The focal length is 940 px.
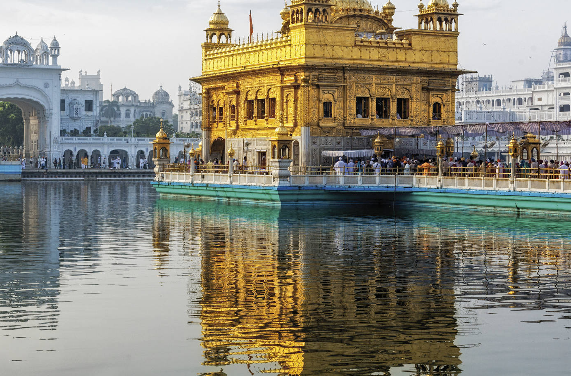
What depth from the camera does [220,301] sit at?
13.9 m

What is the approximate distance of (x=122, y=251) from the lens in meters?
21.0

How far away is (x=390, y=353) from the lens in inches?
405

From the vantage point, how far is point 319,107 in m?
39.2

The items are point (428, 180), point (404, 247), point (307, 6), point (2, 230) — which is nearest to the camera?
point (404, 247)

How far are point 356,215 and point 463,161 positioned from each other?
5.07m

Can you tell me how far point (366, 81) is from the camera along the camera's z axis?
40.1m

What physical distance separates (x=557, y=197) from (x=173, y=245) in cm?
1212

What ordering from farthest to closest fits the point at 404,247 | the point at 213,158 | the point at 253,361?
the point at 213,158, the point at 404,247, the point at 253,361

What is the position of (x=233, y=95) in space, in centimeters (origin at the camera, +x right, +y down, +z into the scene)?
(-244, -433, 4373)

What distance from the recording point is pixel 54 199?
140 ft

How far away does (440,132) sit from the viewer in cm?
3713

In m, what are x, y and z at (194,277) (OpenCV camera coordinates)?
(-1.61, 1.59, 16.70)

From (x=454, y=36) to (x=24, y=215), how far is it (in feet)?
66.9

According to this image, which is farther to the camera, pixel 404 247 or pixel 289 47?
pixel 289 47

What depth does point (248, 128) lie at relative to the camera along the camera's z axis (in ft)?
140

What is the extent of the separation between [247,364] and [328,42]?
30.3m

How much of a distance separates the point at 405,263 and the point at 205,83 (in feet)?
96.1

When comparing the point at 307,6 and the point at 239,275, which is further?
the point at 307,6

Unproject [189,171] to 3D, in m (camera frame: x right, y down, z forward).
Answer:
(-4.34, -0.77, 42.56)

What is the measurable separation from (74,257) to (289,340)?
9.80 meters

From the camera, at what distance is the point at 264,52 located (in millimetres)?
41439

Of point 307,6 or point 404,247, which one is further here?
point 307,6
